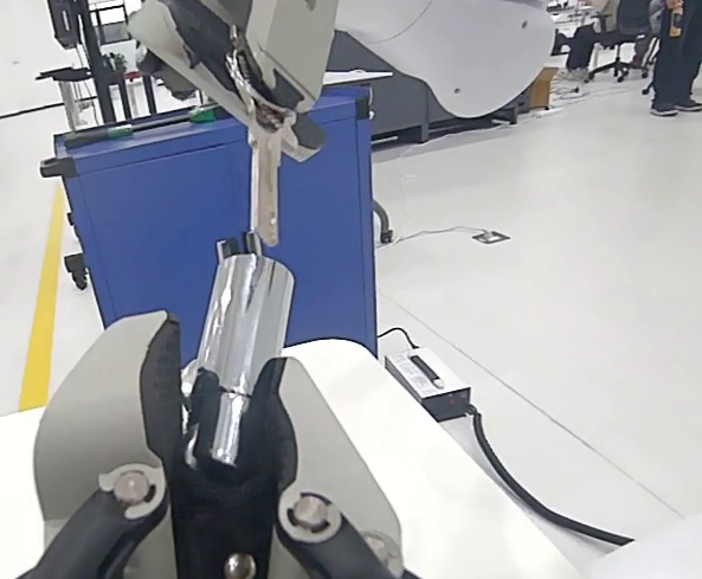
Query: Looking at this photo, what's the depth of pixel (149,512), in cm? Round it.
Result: The camera is 8 cm from pixel (149,512).
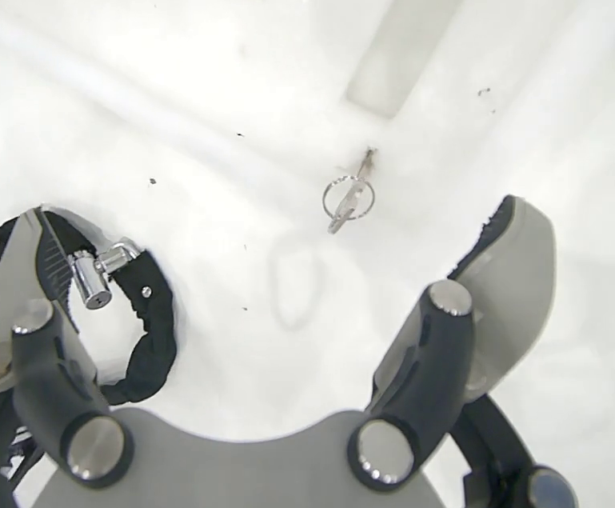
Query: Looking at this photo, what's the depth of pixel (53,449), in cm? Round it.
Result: The camera is 6 cm from pixel (53,449).
